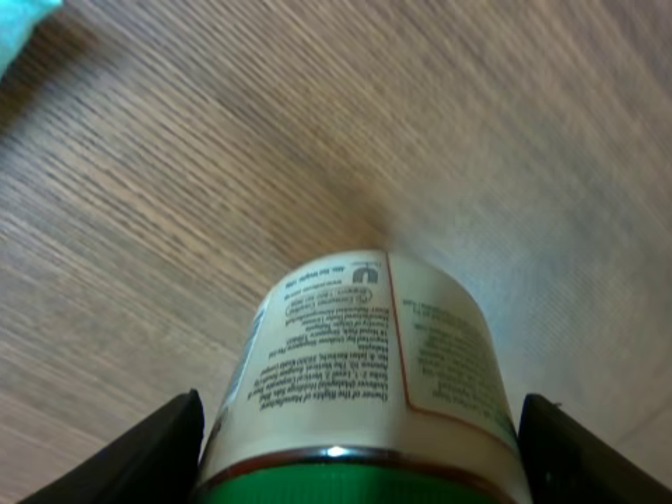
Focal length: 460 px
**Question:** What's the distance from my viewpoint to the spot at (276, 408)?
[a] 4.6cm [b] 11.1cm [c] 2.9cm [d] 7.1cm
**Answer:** d

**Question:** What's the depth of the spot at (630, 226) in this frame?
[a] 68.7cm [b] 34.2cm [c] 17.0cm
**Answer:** c

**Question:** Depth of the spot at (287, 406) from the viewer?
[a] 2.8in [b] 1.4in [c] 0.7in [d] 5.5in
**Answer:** a

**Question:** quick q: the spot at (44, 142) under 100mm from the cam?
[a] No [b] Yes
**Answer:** a

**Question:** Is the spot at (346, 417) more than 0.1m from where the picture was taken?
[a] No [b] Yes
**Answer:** a

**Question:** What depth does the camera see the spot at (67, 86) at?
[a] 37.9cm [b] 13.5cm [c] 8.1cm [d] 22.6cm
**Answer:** b

